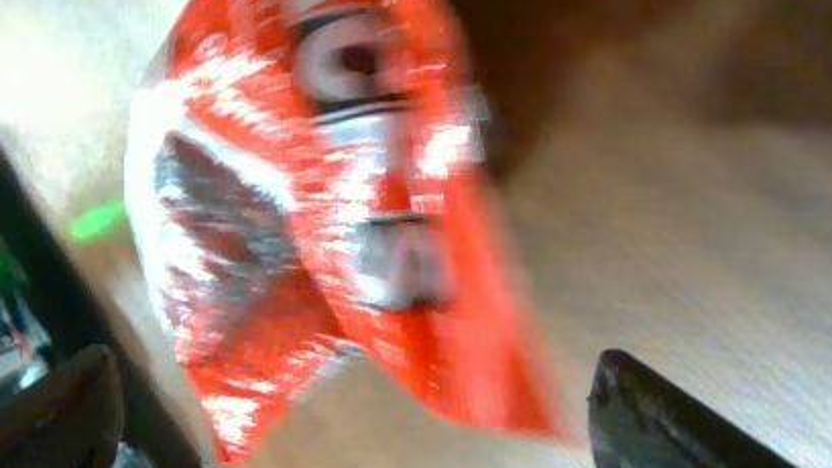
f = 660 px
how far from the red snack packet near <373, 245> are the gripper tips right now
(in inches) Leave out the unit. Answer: 0.8
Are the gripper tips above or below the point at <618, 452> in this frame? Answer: above
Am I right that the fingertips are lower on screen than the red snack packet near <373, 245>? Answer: yes
